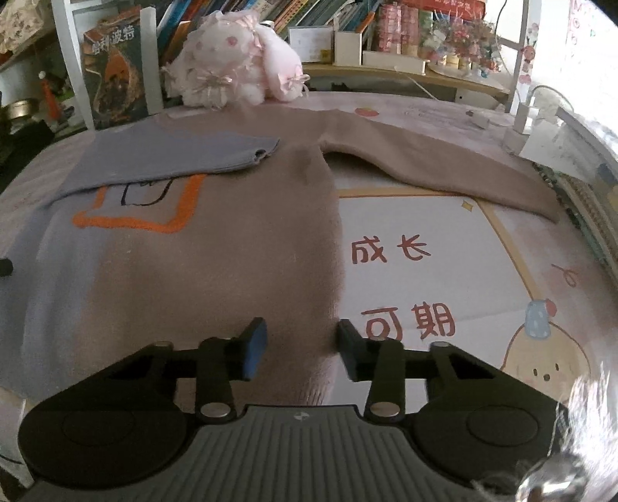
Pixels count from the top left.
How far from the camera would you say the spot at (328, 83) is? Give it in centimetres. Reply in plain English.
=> Close to 65.8 centimeters.
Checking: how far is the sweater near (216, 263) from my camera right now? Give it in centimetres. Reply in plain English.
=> Depth: 19.3 centimeters.
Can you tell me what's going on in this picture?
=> A black two-fingered gripper faces a partly folded brown and grey-blue garment on a desk with a printed cover, with a plush toy and rows of books at the back.
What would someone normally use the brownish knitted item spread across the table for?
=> It is a piece of clothing, normally worn on the upper body.
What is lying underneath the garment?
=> The garment is on a desk cover printed with red Chinese characters and a cartoon figure.
